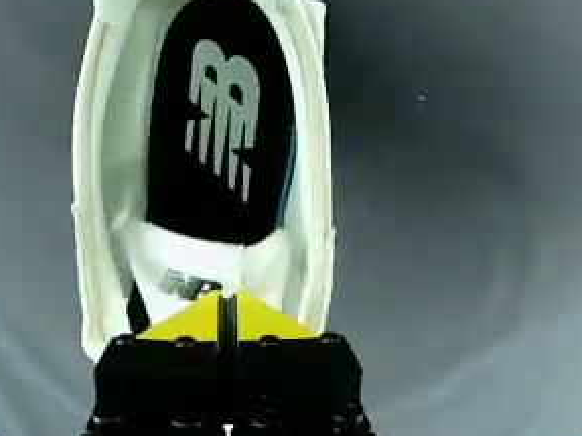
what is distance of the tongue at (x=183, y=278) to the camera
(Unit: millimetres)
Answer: 135
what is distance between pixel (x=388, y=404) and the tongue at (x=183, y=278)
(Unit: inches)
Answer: 7.7
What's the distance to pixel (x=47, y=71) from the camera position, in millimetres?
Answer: 184
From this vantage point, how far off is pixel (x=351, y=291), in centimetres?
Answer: 23.3
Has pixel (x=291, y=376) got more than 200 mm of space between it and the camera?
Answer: no
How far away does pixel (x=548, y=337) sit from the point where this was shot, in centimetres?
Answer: 26.1
